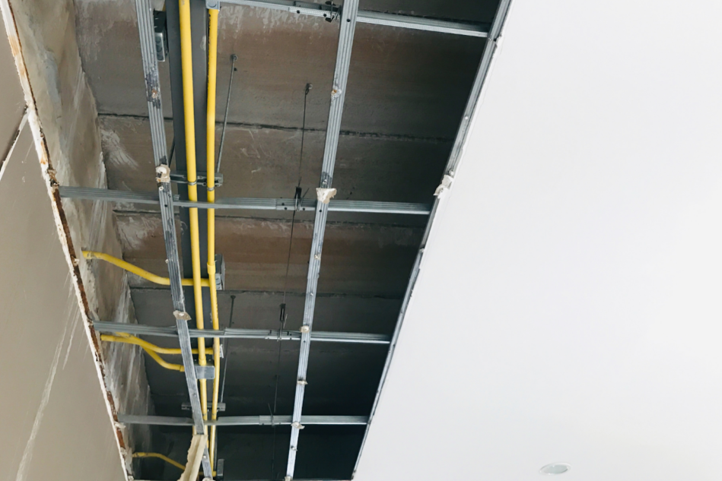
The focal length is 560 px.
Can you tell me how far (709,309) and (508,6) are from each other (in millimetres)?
1718

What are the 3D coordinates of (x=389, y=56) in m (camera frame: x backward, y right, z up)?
(-2.34, 0.12, 0.77)

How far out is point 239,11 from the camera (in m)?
2.19

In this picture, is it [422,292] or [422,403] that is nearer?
[422,292]

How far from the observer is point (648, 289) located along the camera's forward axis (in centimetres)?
233

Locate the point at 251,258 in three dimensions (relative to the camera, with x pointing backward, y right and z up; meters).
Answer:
(-3.18, -0.62, -0.10)

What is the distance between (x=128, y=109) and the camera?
2.52m

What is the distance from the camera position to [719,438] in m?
3.10

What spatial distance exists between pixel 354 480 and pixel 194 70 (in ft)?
8.47

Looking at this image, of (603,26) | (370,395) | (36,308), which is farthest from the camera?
(370,395)

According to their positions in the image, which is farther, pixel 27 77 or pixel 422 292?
pixel 422 292

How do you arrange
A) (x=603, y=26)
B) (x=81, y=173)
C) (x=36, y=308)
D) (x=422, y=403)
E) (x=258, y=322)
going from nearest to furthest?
(x=603, y=26)
(x=36, y=308)
(x=81, y=173)
(x=422, y=403)
(x=258, y=322)

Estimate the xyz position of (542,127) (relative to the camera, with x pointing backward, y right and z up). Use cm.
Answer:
(-182, 59, 37)

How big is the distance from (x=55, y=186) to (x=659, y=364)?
108 inches

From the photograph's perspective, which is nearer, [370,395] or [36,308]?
[36,308]

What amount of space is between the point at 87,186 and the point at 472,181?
1687 mm

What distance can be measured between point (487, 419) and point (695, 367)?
1037 millimetres

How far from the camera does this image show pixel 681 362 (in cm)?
265

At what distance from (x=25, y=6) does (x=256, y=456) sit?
3959 millimetres

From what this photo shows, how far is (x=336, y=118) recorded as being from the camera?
1.82 meters

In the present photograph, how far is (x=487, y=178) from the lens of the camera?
1.96 m

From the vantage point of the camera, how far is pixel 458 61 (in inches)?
92.8

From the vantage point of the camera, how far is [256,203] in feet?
6.61
